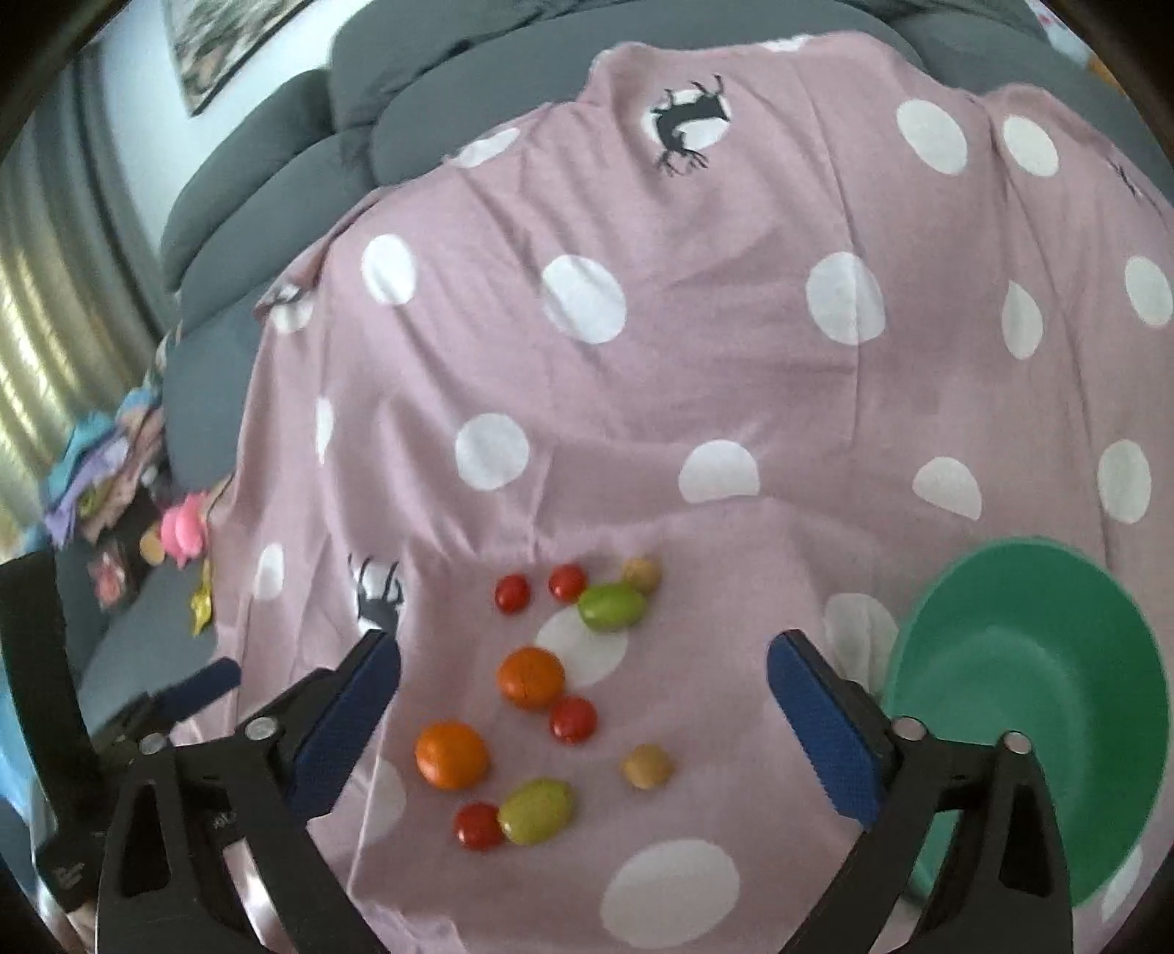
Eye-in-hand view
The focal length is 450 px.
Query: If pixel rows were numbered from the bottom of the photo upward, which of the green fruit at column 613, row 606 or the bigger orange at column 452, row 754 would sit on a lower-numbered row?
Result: the bigger orange
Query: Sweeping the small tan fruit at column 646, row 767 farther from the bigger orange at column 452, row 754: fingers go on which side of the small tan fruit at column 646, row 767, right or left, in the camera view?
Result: left
